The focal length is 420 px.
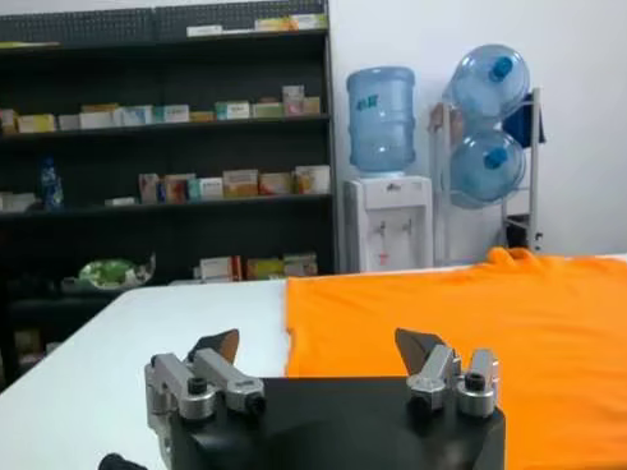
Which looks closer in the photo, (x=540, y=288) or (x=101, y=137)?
(x=540, y=288)

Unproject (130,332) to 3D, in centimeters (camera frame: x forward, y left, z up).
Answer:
(48.7, 21.6, -11.5)

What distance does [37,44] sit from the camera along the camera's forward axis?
1.74m

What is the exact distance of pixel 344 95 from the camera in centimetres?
190.3

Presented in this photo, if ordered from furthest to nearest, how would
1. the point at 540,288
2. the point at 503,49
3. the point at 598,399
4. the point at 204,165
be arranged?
1. the point at 204,165
2. the point at 503,49
3. the point at 540,288
4. the point at 598,399

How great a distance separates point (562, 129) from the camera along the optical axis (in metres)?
2.04

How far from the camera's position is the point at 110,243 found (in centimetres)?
191.2

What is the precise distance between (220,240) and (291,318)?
1527 millimetres

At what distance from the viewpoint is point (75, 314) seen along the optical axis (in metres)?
1.97

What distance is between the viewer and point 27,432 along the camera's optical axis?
1.027ft

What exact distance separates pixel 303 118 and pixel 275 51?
0.33m

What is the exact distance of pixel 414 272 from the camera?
0.65 metres

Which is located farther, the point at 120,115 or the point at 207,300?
the point at 120,115

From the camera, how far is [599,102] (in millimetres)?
2030

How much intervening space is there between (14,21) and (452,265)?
223.6 centimetres

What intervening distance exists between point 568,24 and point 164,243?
2.12m

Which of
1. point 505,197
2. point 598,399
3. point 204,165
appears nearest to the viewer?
point 598,399

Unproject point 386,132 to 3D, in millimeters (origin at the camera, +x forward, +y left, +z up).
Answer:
(1664, -285, 404)

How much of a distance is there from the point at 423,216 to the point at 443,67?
0.76m

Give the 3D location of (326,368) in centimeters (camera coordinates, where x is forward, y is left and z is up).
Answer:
(38.0, -1.1, -12.1)

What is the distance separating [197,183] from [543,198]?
1.67 metres

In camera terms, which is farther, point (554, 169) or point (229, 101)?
point (554, 169)

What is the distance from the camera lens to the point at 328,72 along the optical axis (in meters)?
1.68
